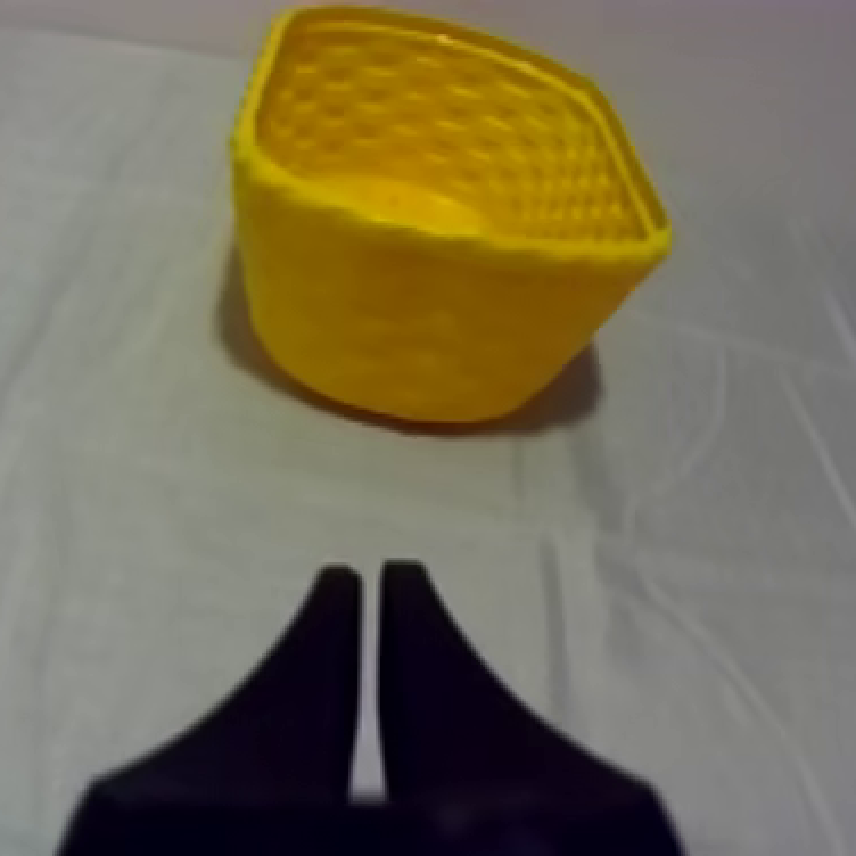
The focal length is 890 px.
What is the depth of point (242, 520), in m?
0.325
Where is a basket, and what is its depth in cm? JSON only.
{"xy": [376, 133], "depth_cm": 48.2}
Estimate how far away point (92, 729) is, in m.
0.253
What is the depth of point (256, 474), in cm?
34.1
